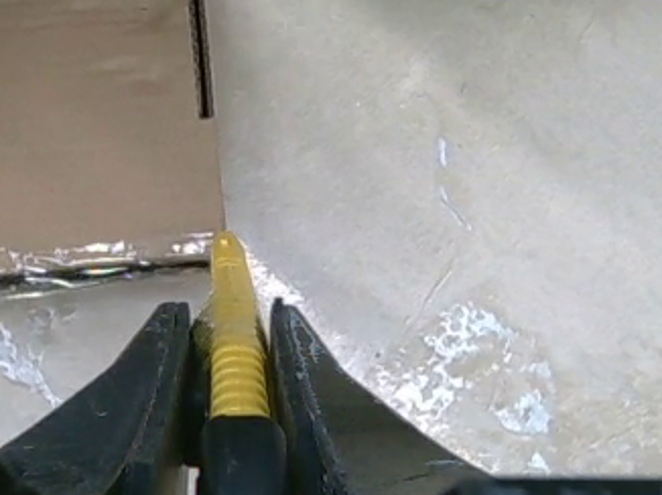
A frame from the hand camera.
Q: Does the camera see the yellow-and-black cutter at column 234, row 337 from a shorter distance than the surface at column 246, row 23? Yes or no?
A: Yes
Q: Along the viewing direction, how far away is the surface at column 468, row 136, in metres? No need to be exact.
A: Somewhere near 0.27 metres.
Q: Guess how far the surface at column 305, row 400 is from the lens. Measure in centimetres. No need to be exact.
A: Roughly 10 centimetres.
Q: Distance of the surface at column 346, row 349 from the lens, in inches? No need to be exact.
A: Roughly 10 inches.
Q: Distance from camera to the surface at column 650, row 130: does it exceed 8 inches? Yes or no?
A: Yes
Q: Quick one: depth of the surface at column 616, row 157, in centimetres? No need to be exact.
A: Estimated at 28 centimetres.
